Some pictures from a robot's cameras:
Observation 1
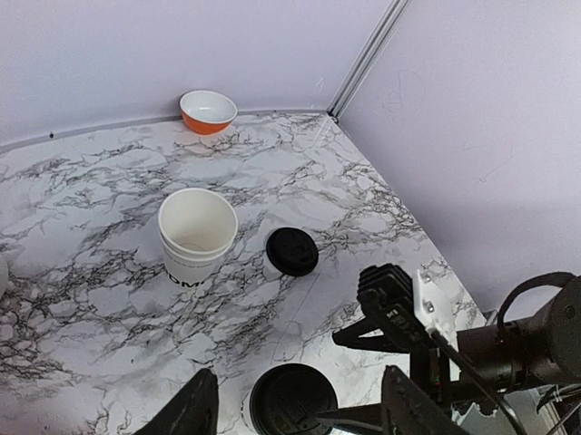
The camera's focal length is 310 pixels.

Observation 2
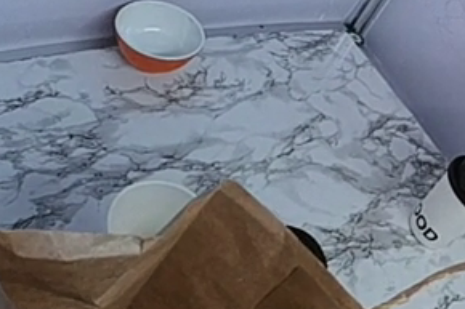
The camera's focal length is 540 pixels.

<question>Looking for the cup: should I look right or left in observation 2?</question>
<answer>Right</answer>
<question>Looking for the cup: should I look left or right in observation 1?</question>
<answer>Left</answer>
